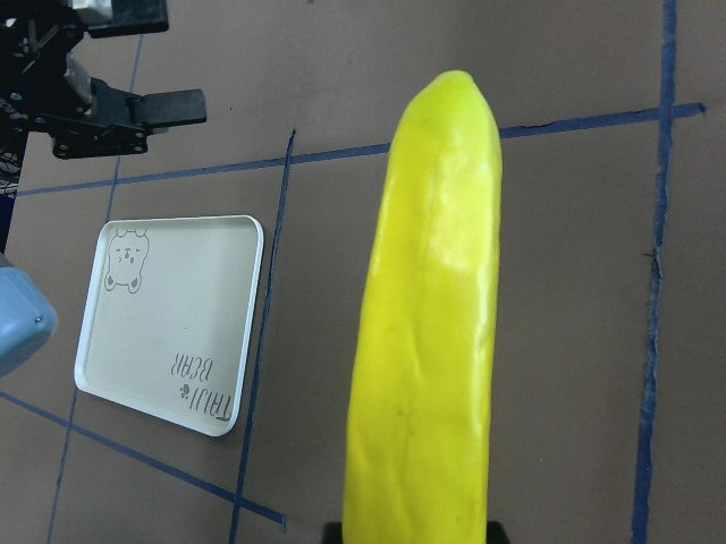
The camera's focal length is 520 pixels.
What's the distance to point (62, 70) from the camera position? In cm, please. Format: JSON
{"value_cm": 33.9}
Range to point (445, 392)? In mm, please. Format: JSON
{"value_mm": 125}
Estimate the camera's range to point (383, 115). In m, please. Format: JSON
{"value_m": 0.560}
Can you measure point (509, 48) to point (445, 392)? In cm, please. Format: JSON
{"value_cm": 44.6}
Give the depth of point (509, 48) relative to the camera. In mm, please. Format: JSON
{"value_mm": 486}
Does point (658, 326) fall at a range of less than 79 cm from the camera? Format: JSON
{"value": true}
